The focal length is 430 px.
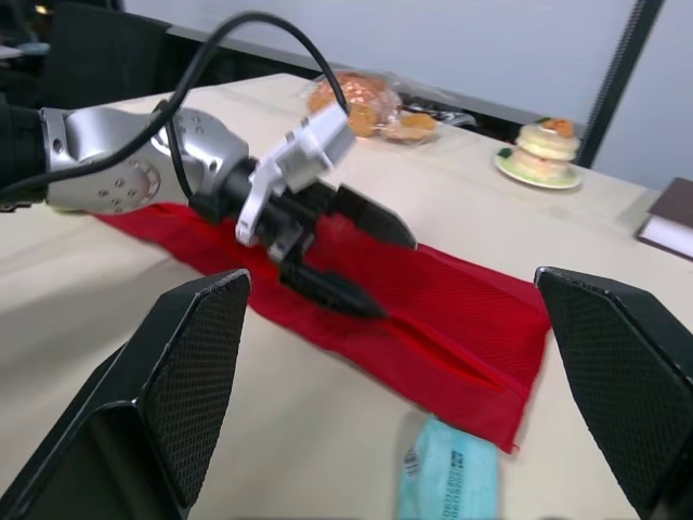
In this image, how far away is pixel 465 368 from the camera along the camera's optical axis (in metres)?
0.290

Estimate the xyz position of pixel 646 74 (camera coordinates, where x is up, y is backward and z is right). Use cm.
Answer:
(31.6, -71.1, 50.3)

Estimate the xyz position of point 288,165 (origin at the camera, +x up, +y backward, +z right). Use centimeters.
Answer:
(5.7, -25.3, -3.7)

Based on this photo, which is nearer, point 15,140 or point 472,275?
point 15,140

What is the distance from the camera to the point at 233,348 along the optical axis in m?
0.090

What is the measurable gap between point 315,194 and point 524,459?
0.208 m

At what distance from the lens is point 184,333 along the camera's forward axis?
6.7cm

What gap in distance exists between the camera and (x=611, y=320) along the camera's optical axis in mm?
74

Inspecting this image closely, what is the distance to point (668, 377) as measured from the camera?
61mm

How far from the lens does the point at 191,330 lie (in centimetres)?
6.9

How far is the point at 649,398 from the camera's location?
0.065m

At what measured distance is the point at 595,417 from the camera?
7.9 centimetres

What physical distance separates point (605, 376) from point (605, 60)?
0.850 meters

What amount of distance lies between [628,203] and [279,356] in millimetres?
534

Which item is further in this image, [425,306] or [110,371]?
[425,306]

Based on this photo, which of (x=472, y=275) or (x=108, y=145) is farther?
(x=472, y=275)

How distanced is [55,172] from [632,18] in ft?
2.792

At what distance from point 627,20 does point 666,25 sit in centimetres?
5.7

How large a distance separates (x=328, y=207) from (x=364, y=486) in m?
0.179

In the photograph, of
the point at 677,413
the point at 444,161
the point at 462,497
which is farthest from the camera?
the point at 444,161

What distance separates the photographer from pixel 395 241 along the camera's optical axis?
0.316 metres

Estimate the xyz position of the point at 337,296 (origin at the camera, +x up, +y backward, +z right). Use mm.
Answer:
(-24, -277, -9)

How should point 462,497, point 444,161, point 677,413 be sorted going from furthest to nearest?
point 444,161 → point 462,497 → point 677,413
